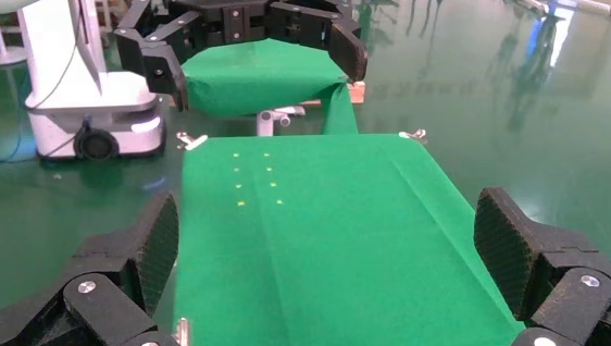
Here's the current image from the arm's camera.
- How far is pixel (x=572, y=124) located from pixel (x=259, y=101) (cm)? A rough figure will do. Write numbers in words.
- one hundred ninety-one centimetres
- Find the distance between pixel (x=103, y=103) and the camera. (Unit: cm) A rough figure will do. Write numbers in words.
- two hundred two centimetres
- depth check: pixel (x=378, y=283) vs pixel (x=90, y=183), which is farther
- pixel (x=90, y=183)
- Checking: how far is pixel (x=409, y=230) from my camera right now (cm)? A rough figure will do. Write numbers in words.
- eighty-seven centimetres
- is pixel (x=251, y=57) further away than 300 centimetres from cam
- no
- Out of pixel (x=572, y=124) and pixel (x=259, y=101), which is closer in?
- pixel (x=259, y=101)
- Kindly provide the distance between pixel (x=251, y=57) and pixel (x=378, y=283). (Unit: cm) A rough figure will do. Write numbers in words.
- one hundred thirteen centimetres
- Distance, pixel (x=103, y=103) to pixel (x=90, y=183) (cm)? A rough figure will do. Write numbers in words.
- thirty-five centimetres
